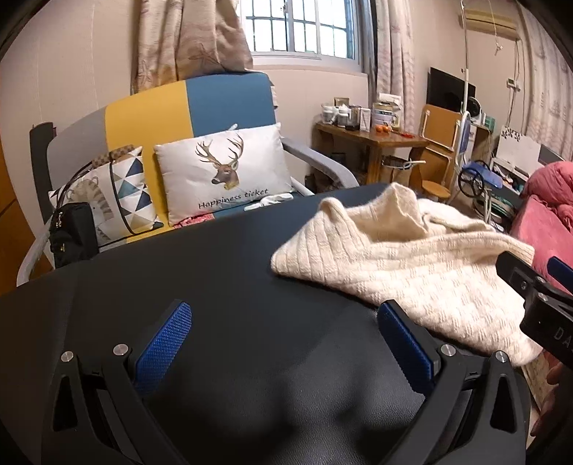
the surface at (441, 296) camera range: 23.9 centimetres
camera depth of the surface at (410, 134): 110.2 centimetres
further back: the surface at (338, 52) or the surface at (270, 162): The surface at (338, 52)
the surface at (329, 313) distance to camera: 26.7 centimetres
